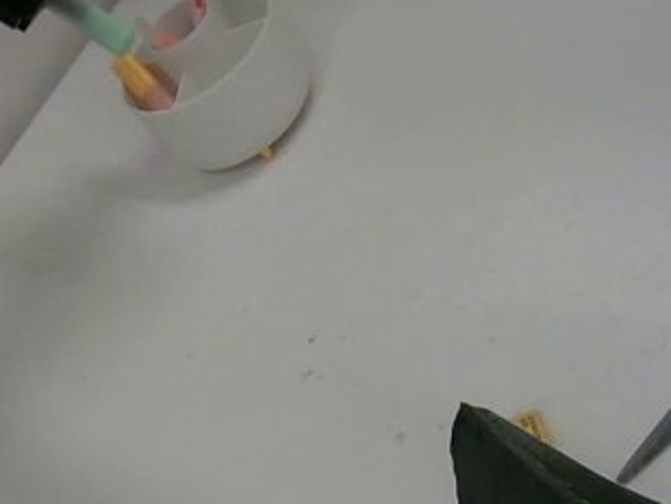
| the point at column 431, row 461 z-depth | 50.3 cm |
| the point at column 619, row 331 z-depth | 50.2 cm |
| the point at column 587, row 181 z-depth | 57.5 cm |
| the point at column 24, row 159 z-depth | 94.0 cm |
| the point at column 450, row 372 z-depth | 53.3 cm |
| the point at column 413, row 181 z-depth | 64.5 cm |
